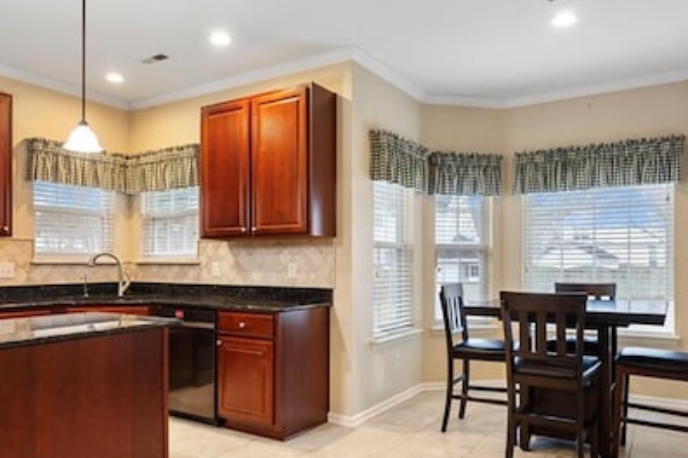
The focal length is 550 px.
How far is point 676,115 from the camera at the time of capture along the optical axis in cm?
464

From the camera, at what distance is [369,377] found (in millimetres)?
4220

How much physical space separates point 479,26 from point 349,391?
2693mm

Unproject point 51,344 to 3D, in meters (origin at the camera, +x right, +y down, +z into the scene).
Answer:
(-1.22, 0.48, 2.20)

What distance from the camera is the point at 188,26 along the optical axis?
372 cm

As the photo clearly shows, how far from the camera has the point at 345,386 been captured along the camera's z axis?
4000 mm

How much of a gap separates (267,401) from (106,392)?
136 centimetres

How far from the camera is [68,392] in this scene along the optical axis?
2.26 meters

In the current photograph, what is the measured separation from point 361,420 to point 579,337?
5.91ft

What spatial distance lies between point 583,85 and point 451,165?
1.30 meters

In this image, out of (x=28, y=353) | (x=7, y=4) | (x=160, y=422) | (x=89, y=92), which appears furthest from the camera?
(x=89, y=92)

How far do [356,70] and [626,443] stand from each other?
127 inches

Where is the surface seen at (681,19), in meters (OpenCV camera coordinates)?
(2.16, -1.33, 3.71)

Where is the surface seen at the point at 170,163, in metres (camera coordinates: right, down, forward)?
(-1.59, -0.58, 4.98)

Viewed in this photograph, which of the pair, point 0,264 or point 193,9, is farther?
point 0,264

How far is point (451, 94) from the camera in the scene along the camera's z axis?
5.22 meters

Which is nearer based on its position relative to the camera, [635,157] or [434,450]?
[434,450]

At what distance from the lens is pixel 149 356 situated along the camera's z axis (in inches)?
104

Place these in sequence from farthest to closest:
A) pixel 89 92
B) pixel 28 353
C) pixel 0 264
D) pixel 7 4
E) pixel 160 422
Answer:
1. pixel 89 92
2. pixel 0 264
3. pixel 7 4
4. pixel 160 422
5. pixel 28 353

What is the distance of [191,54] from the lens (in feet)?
13.8

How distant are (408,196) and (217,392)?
236cm

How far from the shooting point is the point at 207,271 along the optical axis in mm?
4798

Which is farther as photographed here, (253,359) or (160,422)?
(253,359)
